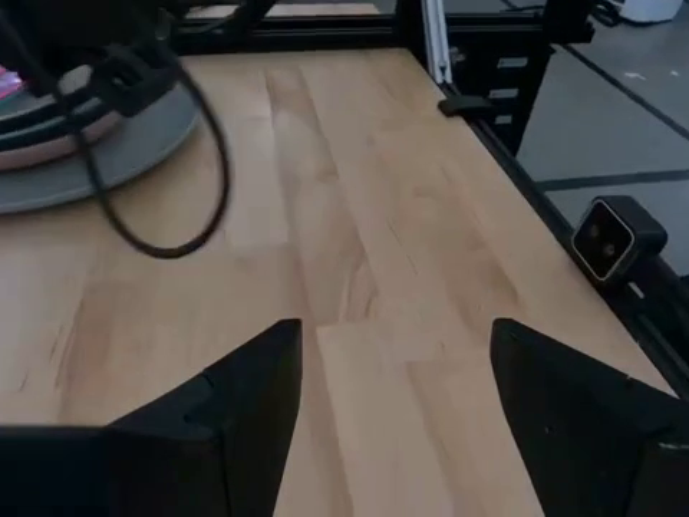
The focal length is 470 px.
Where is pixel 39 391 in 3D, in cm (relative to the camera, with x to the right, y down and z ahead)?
(-16.3, 7.1, 25.3)

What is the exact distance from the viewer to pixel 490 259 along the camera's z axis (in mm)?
336

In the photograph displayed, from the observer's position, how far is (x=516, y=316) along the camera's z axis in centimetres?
29.7

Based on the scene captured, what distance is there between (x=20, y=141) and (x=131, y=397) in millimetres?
215

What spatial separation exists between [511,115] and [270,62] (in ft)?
1.24

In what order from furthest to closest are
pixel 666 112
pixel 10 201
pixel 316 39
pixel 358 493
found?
1. pixel 666 112
2. pixel 316 39
3. pixel 10 201
4. pixel 358 493

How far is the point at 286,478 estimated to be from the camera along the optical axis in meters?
0.22

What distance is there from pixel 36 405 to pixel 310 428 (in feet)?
0.47

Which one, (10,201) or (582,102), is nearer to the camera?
(10,201)

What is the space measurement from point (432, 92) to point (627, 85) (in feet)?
9.09

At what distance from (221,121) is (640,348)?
41.0 cm

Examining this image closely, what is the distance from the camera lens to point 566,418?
75 mm

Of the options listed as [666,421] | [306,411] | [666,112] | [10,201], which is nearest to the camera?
[666,421]

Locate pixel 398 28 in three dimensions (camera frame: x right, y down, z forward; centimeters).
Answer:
(7.2, -30.6, 61.4)

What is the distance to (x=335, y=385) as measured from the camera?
25.9 centimetres

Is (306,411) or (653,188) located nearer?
(306,411)

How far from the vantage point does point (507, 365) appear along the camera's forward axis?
0.317ft

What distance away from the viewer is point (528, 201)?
15.28 inches

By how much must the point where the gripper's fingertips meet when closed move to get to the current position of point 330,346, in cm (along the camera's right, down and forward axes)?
(-2.3, 3.2, 16.9)

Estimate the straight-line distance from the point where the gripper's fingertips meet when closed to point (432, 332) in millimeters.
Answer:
184

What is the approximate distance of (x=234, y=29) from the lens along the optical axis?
1.881 ft

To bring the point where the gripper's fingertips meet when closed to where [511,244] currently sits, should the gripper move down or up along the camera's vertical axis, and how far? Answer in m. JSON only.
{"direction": "up", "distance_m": 0.031}

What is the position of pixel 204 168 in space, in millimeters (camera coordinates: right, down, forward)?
(-121, -78, 408)

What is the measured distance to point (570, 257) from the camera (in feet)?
1.11

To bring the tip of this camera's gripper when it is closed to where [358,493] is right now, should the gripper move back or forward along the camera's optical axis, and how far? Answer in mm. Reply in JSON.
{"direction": "forward", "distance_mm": 109}

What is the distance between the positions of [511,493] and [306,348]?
0.13m

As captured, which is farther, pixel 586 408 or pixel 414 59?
pixel 414 59
